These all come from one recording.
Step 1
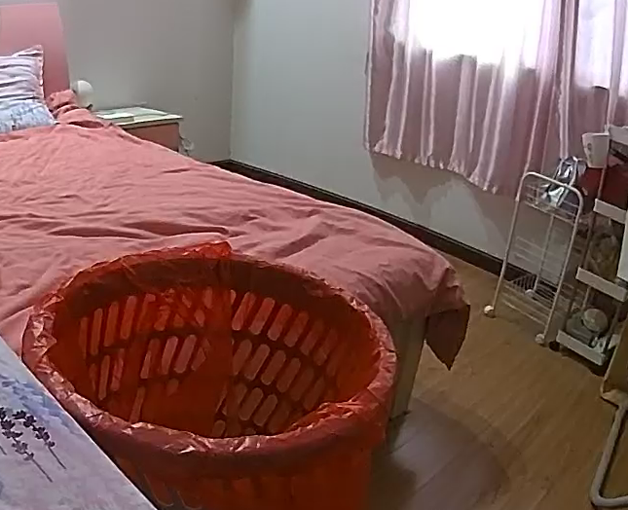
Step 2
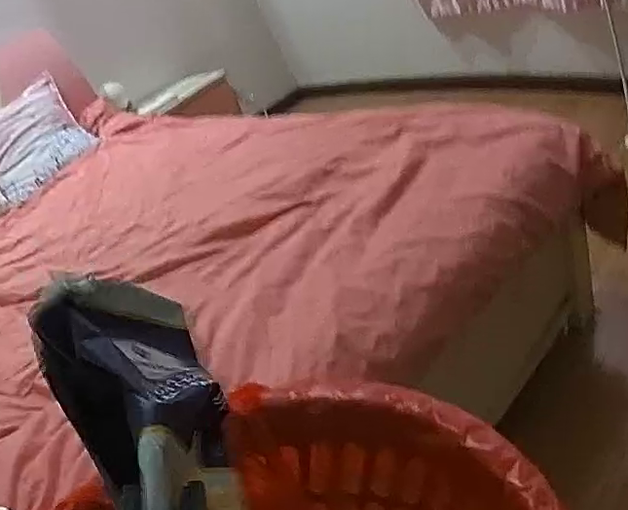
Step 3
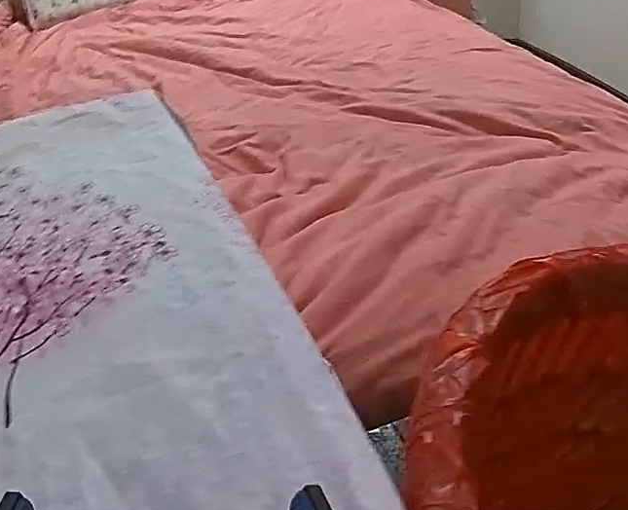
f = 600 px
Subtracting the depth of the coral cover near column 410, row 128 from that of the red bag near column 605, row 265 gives -0.73 m.
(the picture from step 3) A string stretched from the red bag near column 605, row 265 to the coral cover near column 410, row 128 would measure 0.76 m.
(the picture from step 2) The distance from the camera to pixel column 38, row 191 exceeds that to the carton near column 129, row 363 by 1.80 m.
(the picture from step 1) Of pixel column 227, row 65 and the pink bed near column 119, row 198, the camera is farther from pixel column 227, row 65.
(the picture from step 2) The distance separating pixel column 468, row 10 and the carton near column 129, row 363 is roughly 2.43 m.
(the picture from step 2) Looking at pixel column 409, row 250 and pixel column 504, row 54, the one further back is pixel column 504, row 54.
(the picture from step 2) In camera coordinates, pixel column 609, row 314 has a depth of 1.22 m.
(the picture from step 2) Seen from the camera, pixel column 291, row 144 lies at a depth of 1.33 m.
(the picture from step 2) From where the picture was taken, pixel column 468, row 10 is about 2.22 m away.
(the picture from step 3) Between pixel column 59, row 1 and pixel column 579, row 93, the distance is 1.51 m.
